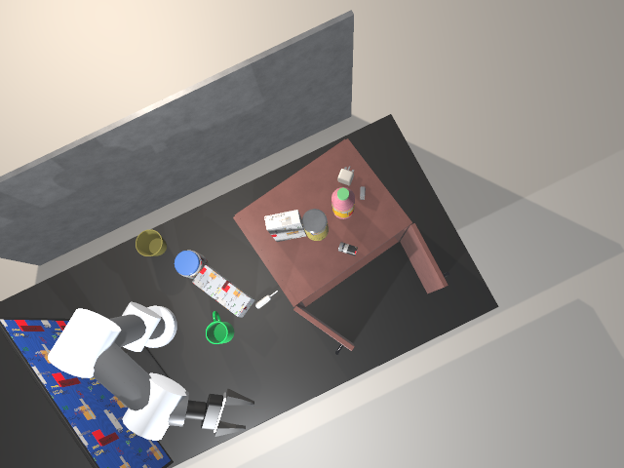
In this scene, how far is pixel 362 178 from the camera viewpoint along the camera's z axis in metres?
1.385

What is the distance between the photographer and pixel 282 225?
46.75 inches

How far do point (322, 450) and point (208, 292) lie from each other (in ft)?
3.382

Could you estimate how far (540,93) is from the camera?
93.14 inches

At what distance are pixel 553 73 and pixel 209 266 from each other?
6.396 ft

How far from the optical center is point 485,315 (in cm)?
218.5

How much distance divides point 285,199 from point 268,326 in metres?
0.460

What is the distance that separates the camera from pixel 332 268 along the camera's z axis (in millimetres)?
1342

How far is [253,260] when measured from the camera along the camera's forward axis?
1639 mm

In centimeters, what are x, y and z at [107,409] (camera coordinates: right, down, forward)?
(-55.2, 47.3, 129.6)

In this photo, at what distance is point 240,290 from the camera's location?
1571 mm

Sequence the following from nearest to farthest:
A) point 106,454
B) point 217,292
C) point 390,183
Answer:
1. point 106,454
2. point 217,292
3. point 390,183

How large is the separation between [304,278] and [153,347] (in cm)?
60.4

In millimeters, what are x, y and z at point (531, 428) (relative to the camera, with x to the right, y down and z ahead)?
(954, 844, 2082)

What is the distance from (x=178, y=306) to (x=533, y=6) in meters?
2.280

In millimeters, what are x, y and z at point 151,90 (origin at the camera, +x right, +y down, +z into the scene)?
(-841, -754, 2514)

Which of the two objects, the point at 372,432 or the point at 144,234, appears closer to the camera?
the point at 144,234

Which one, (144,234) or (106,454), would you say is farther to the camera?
(144,234)

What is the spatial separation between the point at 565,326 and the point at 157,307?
175.3 cm

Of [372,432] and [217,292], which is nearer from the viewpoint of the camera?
[217,292]

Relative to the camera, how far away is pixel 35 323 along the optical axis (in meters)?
1.299

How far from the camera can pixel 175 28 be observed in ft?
8.444

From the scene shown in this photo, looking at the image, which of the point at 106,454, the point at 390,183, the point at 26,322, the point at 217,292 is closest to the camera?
the point at 106,454
